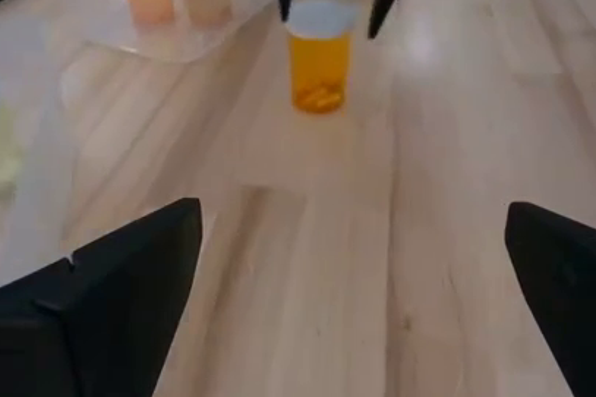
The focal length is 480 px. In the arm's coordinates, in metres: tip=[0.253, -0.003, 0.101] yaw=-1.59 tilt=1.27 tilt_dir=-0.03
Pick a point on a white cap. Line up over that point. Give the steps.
White cap: at (321, 18)
Going straight down, the gripper lands: below the image
Offset right in the image ≈ -0.009 m
Offset up in the image ≈ 0.218 m
Image right, in the arm's axes = (cos(yaw), sin(yaw)) = (cos(-1.59), sin(-1.59)) = (-0.019, -1.000)
Image up, in the arm's axes = (-sin(yaw), cos(yaw)) = (1.000, -0.019)
Move = offset right × image right + offset up × image up = -0.009 × (-0.019, -1.000) + 0.218 × (1.000, -0.019) = (0.218, 0.005) m
Target = tip + move = (0.253, -0.003) + (0.218, 0.005) = (0.471, 0.002) m
Distance to move = √(0.218² + 0.005²) = 0.218 m
Lined up already (within 0.02 m)? 0.218 ≥ 0.02, so no
